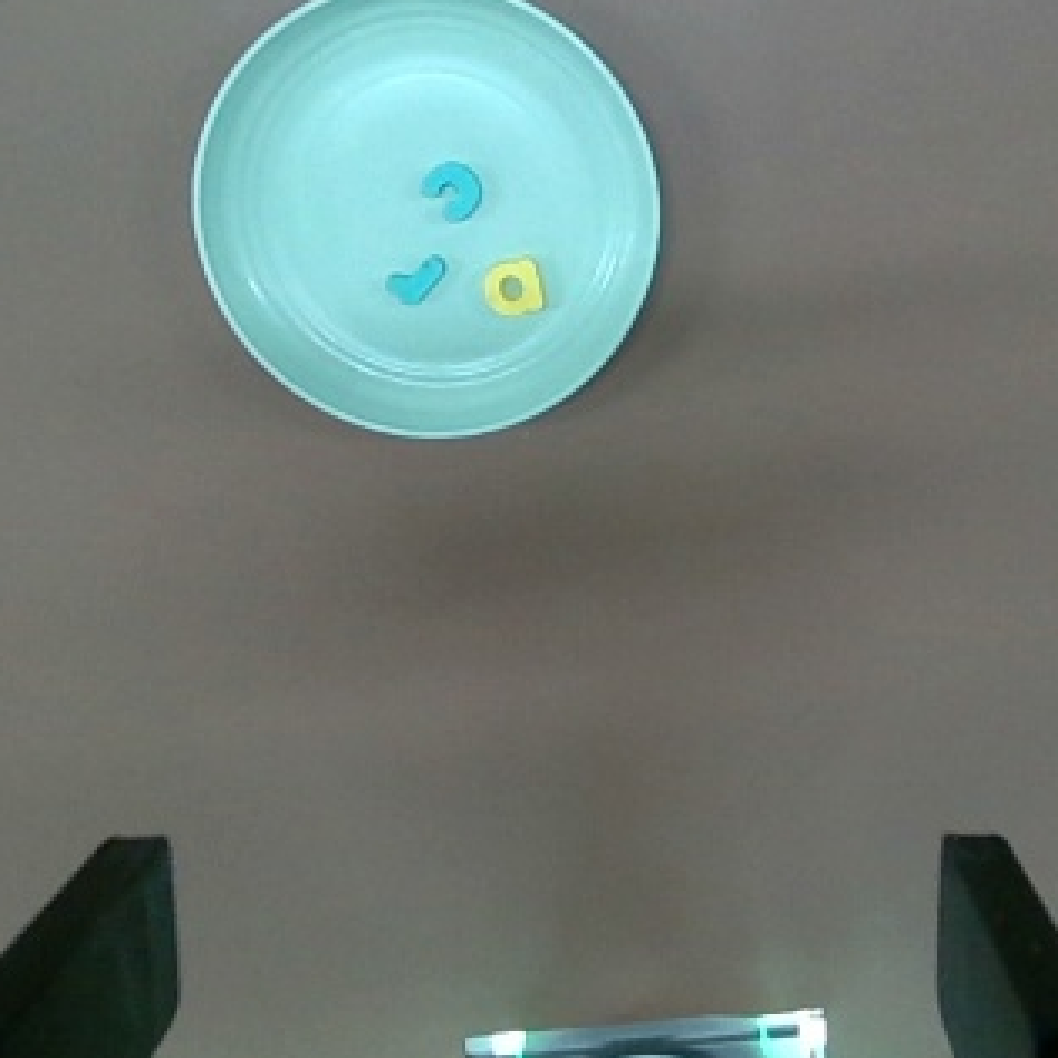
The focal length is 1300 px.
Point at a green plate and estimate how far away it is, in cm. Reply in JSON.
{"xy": [426, 205], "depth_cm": 57.0}
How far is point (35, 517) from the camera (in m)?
0.612
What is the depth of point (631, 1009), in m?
0.699
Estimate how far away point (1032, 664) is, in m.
0.648
